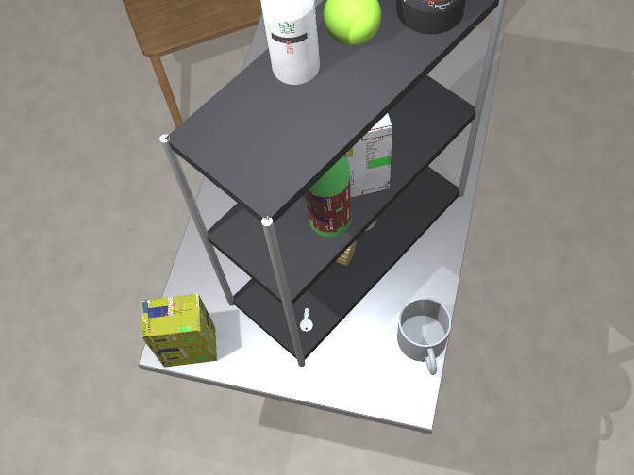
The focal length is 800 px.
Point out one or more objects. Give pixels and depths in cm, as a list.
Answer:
- mug (424,330): 139.6 cm
- box (178,330): 125.8 cm
- bottle (330,201): 108.7 cm

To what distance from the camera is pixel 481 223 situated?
2507 mm

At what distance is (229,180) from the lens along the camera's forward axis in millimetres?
937

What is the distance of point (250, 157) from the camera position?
0.949m

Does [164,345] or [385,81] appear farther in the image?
[164,345]

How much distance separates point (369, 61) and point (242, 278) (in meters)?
0.583

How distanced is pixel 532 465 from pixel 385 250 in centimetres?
104.3

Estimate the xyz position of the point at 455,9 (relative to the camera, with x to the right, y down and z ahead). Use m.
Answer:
(0.171, -0.281, 0.988)

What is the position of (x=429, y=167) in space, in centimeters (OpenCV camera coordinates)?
(21.5, -13.4, 152.6)

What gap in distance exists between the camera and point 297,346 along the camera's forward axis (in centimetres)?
128.6

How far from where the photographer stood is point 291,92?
988mm

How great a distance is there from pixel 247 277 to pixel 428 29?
0.626 m

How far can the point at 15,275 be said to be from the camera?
2518 mm

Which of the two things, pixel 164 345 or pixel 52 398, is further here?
pixel 52 398

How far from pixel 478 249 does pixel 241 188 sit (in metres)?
1.648

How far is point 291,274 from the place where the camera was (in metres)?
1.161

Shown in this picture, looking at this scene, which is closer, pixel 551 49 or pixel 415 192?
pixel 415 192

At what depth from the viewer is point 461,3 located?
3.248ft
